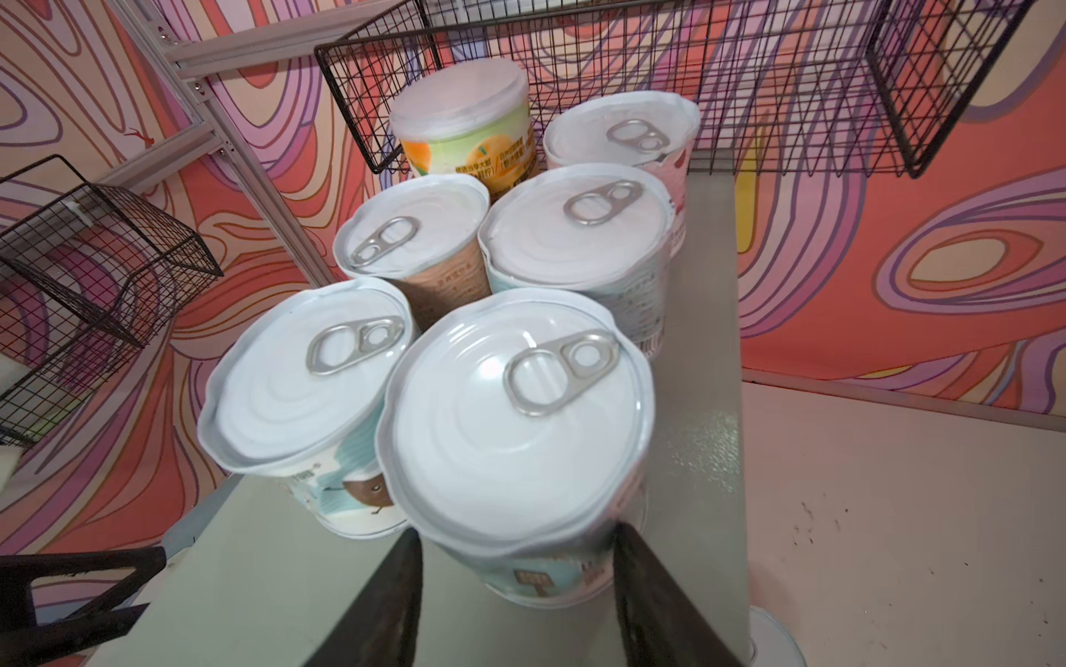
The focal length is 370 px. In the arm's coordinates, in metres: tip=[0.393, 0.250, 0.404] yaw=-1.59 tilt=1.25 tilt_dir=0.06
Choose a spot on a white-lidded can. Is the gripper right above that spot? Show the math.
White-lidded can: at (516, 424)
Going straight down, the gripper lands at: (507, 545)
Error right in the picture ~ 0.006 m
Error up in the picture ~ 0.022 m
Picture right, in the arm's axes = (cos(yaw), sin(yaw)) = (cos(-1.59), sin(-1.59)) = (-0.019, -1.000)
Picture up, in the arm's axes = (-sin(yaw), cos(yaw)) = (1.000, -0.019)
Move = error right * picture right + error up * picture up = 0.006 * (-0.019, -1.000) + 0.022 * (1.000, -0.019) = (0.022, -0.006) m
Goal = tip + move = (0.393, 0.250) + (0.022, -0.006) = (0.415, 0.244) m
Length of the move = sqrt(0.022**2 + (-0.006)**2) = 0.023 m
Lined up (within 0.02 m)? 0.023 >= 0.02, so no
